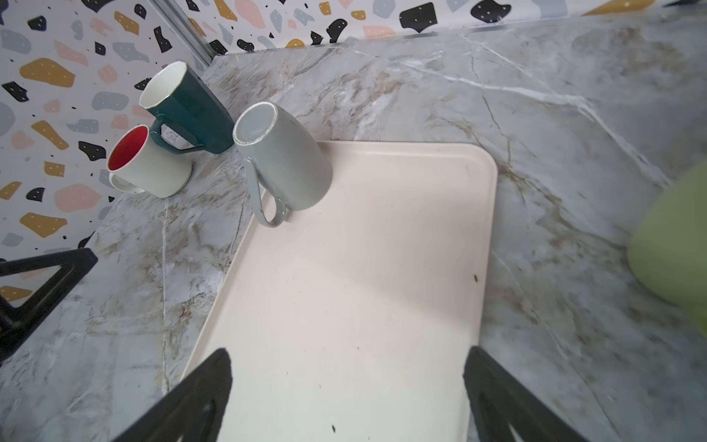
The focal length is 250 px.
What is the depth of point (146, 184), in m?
0.389
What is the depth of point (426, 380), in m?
0.199
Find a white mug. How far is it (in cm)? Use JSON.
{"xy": [155, 171], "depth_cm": 38.0}
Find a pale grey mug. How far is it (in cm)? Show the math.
Location: (285, 163)
Endpoints: (245, 176), (312, 138)
Size in the image = sqrt((312 - 245)**2 + (176 - 138)**2) = 77 px
Real size ~ 8.0 cm
Depth = focal length * real size / size in the image = 250 * 8.0 / 77 = 26.0 cm
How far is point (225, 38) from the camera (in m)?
0.570
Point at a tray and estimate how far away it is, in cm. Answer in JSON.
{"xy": [344, 318], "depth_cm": 24.1}
